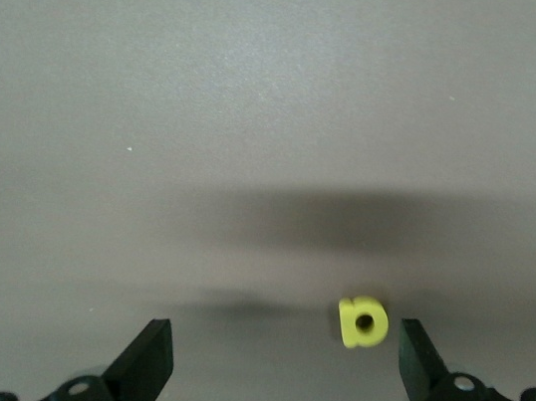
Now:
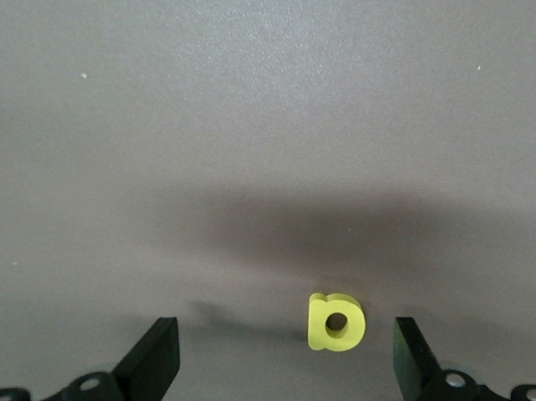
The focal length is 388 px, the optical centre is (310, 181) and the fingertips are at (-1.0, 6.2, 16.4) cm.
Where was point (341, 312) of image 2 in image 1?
[367, 314]
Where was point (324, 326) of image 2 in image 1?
[354, 327]
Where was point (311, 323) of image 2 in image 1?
[343, 325]
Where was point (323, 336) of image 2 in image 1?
[355, 335]
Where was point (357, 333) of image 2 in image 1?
[382, 330]
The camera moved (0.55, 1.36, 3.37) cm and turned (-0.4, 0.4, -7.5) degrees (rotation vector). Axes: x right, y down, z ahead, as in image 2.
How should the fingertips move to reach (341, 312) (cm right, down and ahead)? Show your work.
Same point in image 1: (367, 314)
Lens distortion: small
Without the rotation = (367, 314) rotated by (0.4, -0.4, 7.5) degrees = (347, 317)
Disparity in x = 347 − 341 = 6 px, too small to triangulate
Depth by eye ≈ 16.6 cm
Right of the camera = (x − centre x) × depth ÷ focal length = (341 − 310) × 16.6 ÷ 388 = 1.3 cm
Down from the camera = (y − centre y) × depth ÷ focal length = (312 − 181) × 16.6 ÷ 388 = 5.6 cm
From the fingertips = (right, down, depth) − fingertips = (1.3, 5.6, 16.6) − (-1.0, 6.2, 16.4) = (2.3, -0.6, 0.2) cm
Between the fingers? maybe
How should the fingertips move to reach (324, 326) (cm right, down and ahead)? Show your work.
Same point in image 1: (354, 327)
Lens distortion: small
Without the rotation = (354, 327) rotated by (0.4, -0.4, 7.5) degrees = (332, 328)
Disparity in x = 332 − 324 = 8 px, too small to triangulate
Depth by eye ≈ 16.7 cm
Right of the camera = (x − centre x) × depth ÷ focal length = (324 − 310) × 16.7 ÷ 388 = 0.6 cm
Down from the camera = (y − centre y) × depth ÷ focal length = (326 − 181) × 16.7 ÷ 388 = 6.2 cm
From the fingertips = (right, down, depth) − fingertips = (0.6, 6.2, 16.7) − (-1.0, 6.2, 16.4) = (1.6, 0.0, 0.3) cm
Between the fingers? yes
